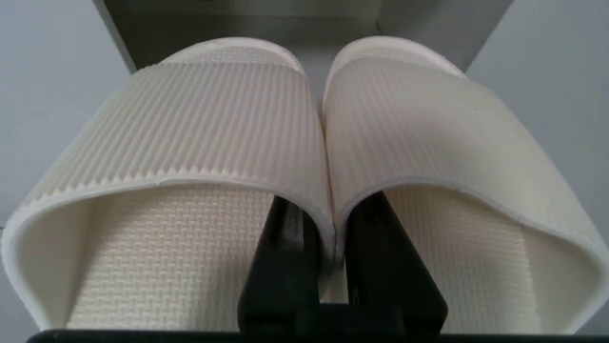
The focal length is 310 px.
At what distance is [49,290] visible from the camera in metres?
0.106

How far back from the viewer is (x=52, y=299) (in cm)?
10.5

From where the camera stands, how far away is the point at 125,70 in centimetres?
23.5
